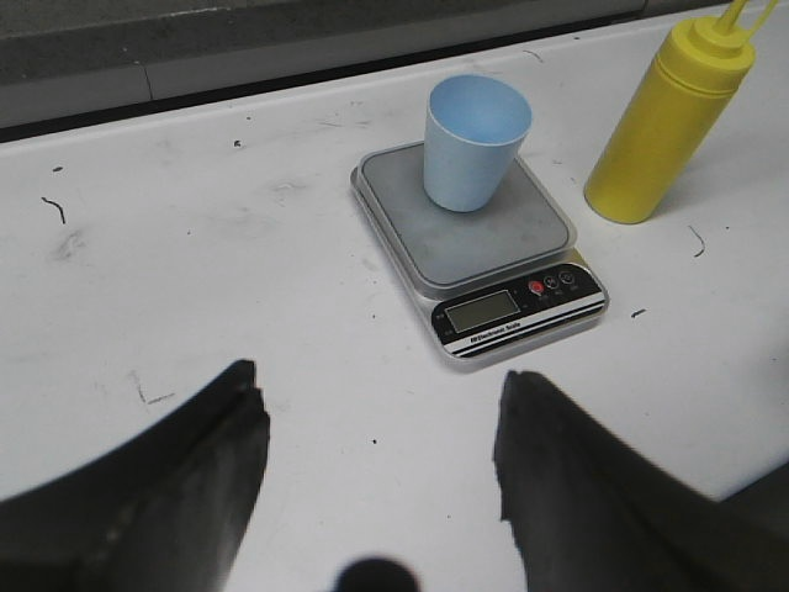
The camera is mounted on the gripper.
Which has fewer pixel columns between it and the image's right edge: the bottle at (699, 67) or the cup at (477, 126)? The bottle
If I drag the bottle at (699, 67) straight toward the cup at (477, 126), which way does it move in the image, left or right? Left
